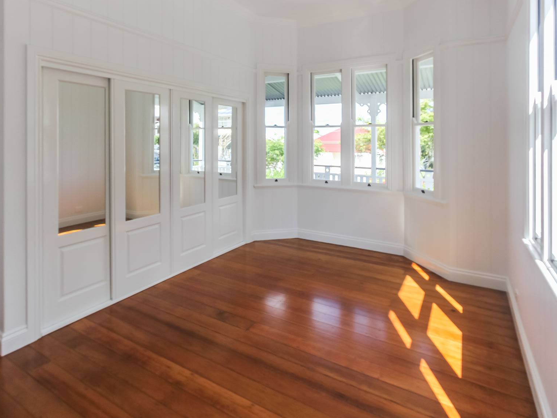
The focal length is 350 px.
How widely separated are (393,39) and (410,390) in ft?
14.5

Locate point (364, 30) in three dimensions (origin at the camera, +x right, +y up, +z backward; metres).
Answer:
(1.23, 2.56, -5.05)

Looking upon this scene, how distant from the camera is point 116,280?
3371mm

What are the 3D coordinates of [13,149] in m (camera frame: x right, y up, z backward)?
(-1.92, 0.43, -2.48)

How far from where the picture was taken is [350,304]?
3398mm

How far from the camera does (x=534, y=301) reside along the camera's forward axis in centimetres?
220

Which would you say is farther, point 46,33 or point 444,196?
point 444,196

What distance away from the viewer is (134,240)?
3.54 m

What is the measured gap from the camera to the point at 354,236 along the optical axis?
544cm

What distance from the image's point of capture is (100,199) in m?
3.21

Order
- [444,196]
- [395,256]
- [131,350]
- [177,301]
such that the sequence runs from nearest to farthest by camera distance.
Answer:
1. [131,350]
2. [177,301]
3. [444,196]
4. [395,256]

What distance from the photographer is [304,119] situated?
557cm

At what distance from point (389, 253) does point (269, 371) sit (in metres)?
3.27

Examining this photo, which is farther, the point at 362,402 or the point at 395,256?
the point at 395,256

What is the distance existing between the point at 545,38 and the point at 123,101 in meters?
3.29

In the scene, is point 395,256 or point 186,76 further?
point 395,256

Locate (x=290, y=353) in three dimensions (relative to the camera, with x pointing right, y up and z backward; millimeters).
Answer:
(82, -1054, -2559)

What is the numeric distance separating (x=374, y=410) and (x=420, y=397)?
1.03 feet

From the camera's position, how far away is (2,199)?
2.47 m

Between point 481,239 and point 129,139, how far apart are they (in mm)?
3832

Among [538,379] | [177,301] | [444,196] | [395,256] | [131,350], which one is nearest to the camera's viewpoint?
[538,379]

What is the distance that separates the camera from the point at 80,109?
9.80ft

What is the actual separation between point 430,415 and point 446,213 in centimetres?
259
